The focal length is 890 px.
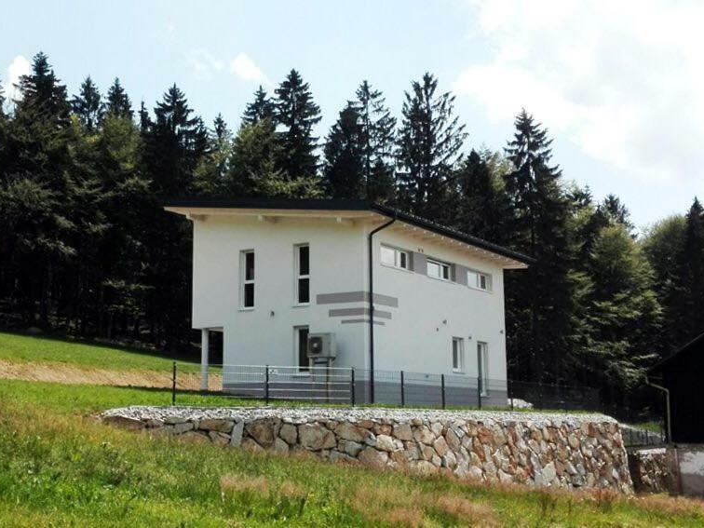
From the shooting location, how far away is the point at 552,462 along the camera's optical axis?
25.5 meters

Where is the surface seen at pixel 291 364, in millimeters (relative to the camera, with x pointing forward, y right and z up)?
(28106, -1925, -3174)

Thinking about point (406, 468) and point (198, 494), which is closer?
point (198, 494)

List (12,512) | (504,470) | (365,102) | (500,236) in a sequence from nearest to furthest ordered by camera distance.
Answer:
(12,512) → (504,470) → (500,236) → (365,102)

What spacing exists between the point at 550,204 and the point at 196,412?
38.8 m

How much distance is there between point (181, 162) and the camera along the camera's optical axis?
62.5 meters

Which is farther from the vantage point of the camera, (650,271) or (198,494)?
(650,271)

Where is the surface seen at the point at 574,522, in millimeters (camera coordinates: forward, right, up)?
(14431, 3606, -4204)

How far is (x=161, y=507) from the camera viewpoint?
33.1ft

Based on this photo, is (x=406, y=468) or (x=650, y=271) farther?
(x=650, y=271)

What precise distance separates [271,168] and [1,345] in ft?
84.0

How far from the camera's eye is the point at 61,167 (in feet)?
172

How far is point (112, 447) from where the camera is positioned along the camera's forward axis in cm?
1327

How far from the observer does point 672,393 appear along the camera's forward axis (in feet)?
98.1

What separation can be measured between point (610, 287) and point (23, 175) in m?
37.7

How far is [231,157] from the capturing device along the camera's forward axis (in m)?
59.3

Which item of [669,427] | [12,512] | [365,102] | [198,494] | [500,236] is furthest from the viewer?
[365,102]

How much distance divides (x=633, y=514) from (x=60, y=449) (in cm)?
1053

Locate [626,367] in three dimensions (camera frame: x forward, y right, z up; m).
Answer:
(55.11, 17.01, -6.41)

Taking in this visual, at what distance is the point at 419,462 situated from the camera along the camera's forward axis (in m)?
20.5

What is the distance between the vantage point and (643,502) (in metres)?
19.7

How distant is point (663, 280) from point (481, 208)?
20.4 meters

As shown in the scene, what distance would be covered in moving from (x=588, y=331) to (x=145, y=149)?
32076mm
